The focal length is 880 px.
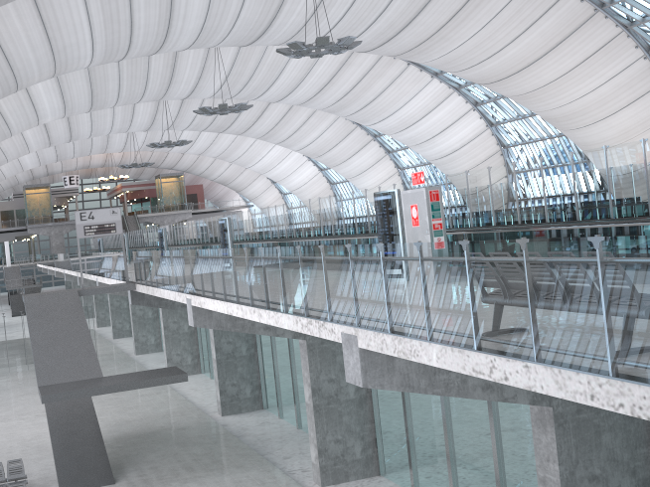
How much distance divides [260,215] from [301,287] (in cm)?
2319

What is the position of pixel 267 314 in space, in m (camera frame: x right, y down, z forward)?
(-0.97, 1.20, 14.89)

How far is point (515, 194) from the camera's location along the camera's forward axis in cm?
1876

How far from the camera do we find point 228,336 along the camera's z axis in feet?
102

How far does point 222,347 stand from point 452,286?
23051 mm

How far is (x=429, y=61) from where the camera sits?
54.0 meters

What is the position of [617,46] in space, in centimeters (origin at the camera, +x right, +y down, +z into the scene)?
(1637, -1107, 5012)

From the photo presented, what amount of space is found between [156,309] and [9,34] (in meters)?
18.0

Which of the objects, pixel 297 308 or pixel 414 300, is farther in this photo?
pixel 297 308

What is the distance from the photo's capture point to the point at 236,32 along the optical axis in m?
47.0

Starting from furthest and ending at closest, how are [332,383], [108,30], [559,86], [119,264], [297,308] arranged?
[559,86] → [108,30] → [119,264] → [332,383] → [297,308]

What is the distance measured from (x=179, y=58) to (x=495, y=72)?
21.2 metres

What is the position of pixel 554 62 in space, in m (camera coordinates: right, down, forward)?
(13.18, -10.47, 51.38)

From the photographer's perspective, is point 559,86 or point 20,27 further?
point 559,86

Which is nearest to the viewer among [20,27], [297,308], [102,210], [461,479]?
[297,308]

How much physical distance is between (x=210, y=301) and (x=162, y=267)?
17.2ft

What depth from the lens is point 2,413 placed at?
115 ft

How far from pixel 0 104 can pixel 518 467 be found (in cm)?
4883

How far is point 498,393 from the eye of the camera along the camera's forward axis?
39.4 feet

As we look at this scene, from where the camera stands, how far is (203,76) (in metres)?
62.4

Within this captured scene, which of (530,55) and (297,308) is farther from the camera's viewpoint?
(530,55)

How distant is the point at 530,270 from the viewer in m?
7.53

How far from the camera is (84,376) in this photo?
2299 centimetres
